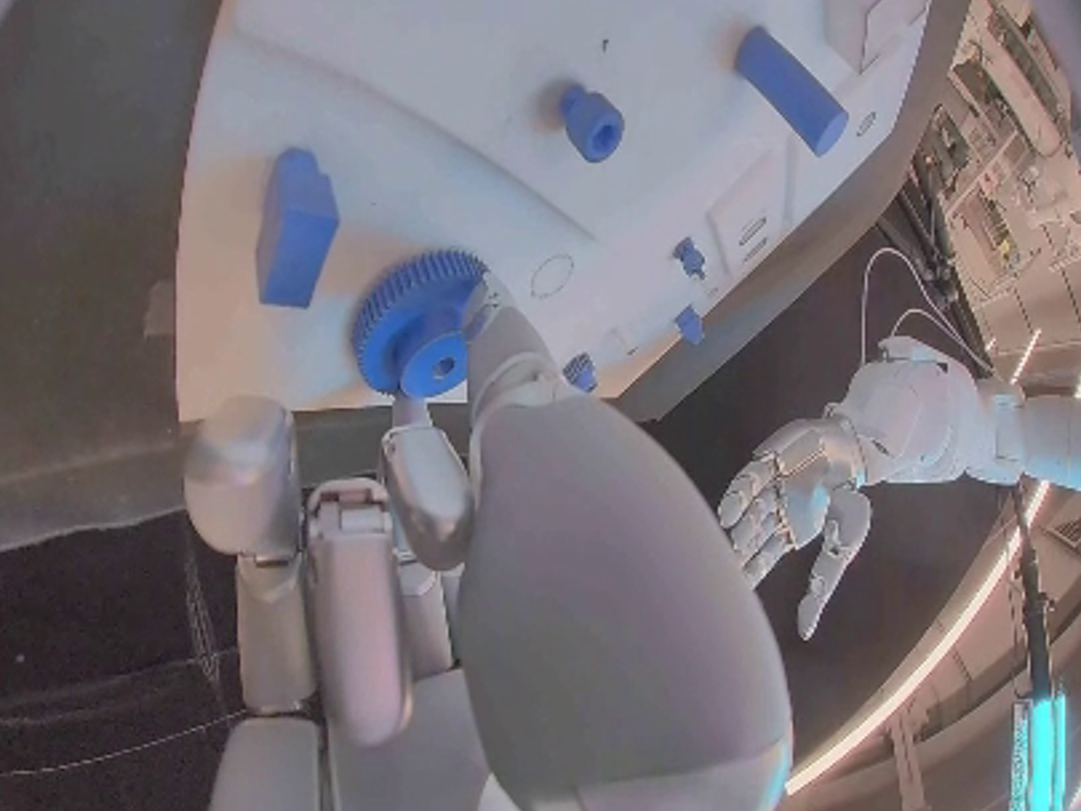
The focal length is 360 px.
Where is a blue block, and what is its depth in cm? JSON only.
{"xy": [300, 222], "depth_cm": 5.7}
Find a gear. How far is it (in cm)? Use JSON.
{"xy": [417, 326], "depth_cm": 11.8}
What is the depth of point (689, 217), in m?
0.17
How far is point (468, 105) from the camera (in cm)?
7.2
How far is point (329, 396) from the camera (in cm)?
14.8
